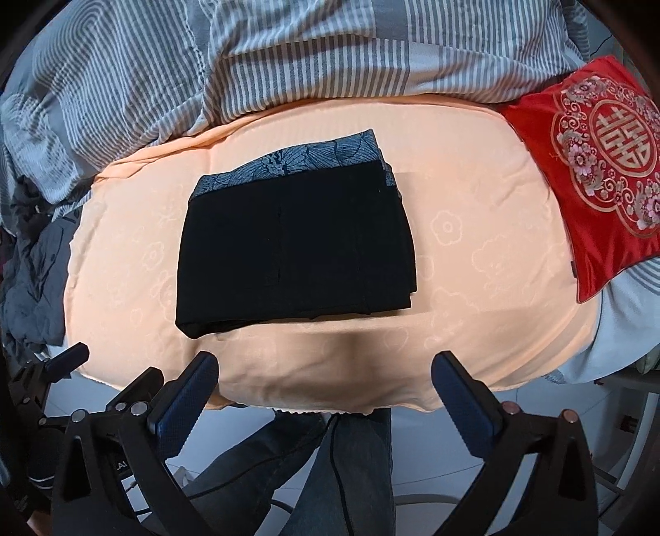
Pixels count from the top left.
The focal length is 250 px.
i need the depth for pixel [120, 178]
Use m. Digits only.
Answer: 0.372
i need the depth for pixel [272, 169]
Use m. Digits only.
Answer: 0.242
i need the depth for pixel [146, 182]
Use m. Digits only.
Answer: 0.357
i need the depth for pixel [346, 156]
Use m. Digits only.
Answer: 0.223
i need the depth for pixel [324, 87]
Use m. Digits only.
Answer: 0.315
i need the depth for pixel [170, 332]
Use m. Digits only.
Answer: 0.309
